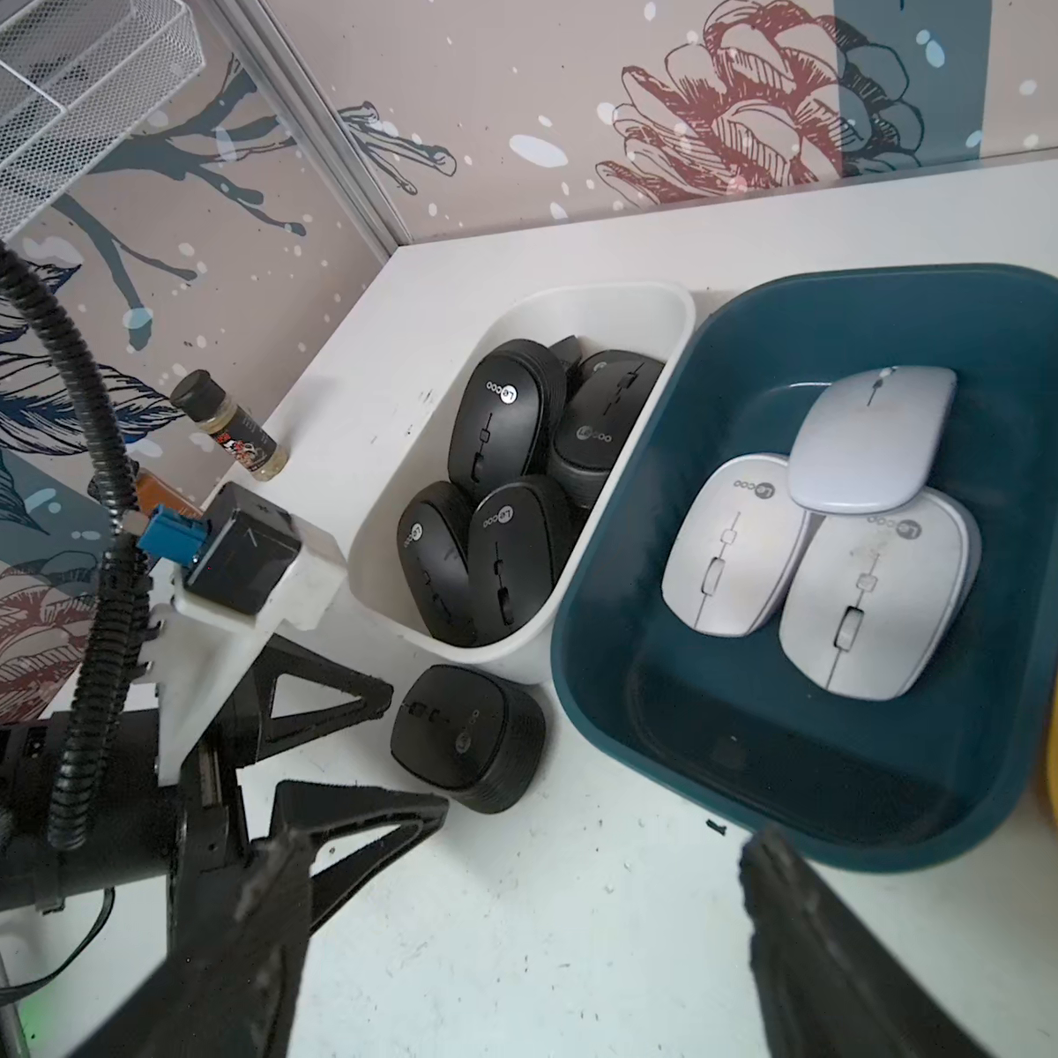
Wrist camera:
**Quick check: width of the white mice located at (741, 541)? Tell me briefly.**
Approximately 56 mm.

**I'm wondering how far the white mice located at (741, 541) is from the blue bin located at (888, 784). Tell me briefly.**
approx 108 mm

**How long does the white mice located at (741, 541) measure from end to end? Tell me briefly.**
Around 90 mm, longest side.

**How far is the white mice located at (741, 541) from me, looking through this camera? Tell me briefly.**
Roughly 282 mm from the viewpoint.

